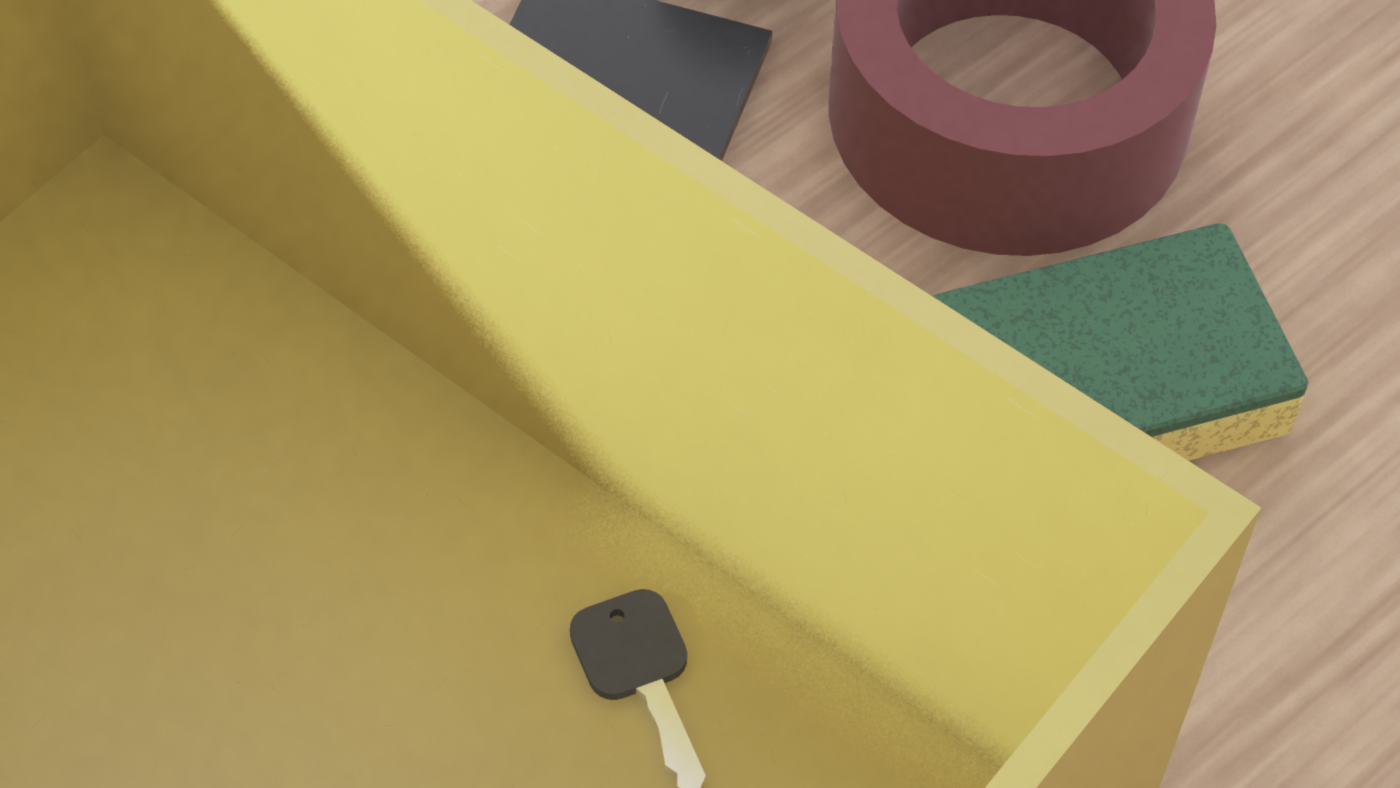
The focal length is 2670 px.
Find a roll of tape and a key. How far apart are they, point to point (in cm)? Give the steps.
Roll of tape: pixel (1011, 153), depth ≈ 75.3 cm
Key: pixel (639, 667), depth ≈ 71.0 cm
Offset across the image ≈ 17.5 cm
Depth offset = 75.3 − 71.0 = 4.3 cm
Straight-line distance = √(offset across the image² + depth offset²) = √(17.5² + 4.3²) = 18.0 cm
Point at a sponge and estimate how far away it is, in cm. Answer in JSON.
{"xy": [1155, 338], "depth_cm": 74.5}
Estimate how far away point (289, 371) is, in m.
0.765
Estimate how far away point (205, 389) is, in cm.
76.1
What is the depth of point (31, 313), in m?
0.775
